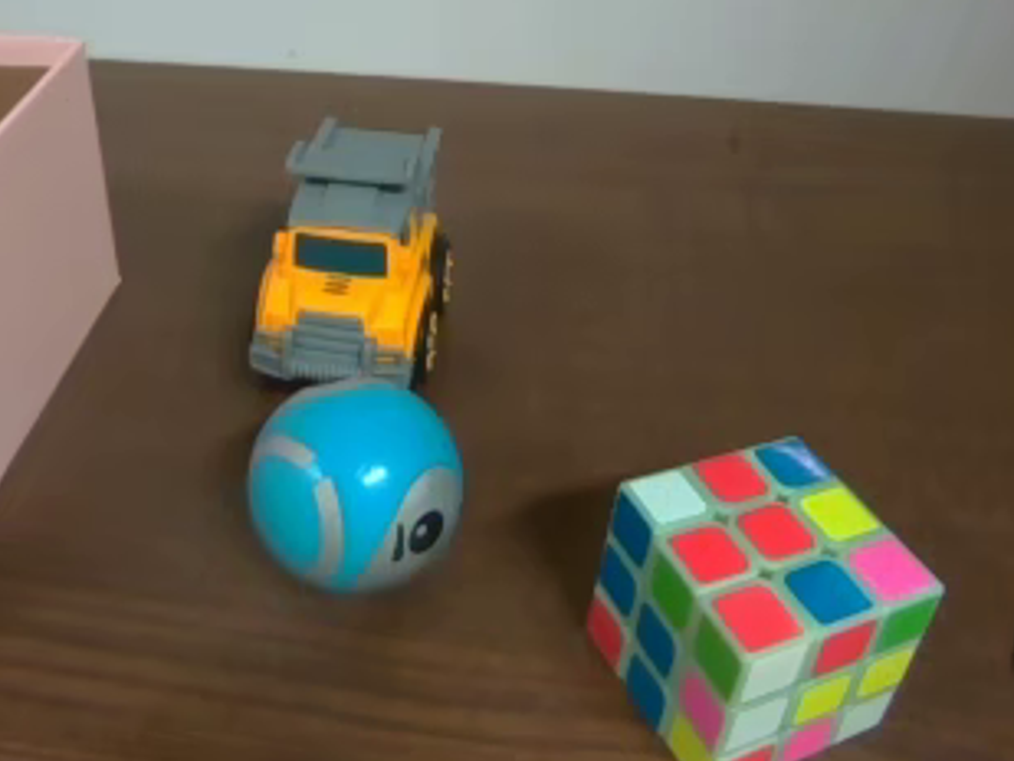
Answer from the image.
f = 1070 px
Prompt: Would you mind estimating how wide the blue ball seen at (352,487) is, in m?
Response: 0.058m.

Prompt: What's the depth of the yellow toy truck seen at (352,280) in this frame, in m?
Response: 0.362m.

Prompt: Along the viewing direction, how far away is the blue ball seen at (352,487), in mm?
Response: 274mm.

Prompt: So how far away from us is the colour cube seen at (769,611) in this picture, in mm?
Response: 236mm.

